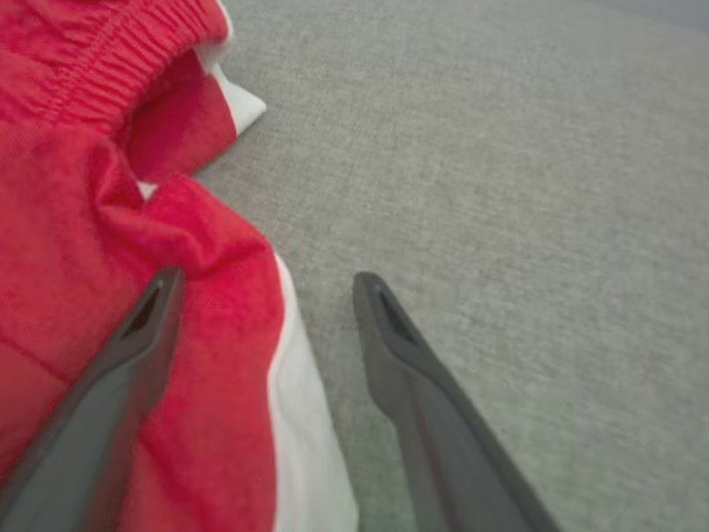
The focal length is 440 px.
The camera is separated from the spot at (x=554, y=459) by 102mm.
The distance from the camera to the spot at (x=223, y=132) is 123mm.
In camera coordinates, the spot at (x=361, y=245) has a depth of 119mm.
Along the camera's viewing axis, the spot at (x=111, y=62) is 86mm out.
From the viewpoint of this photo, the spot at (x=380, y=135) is 143mm away.
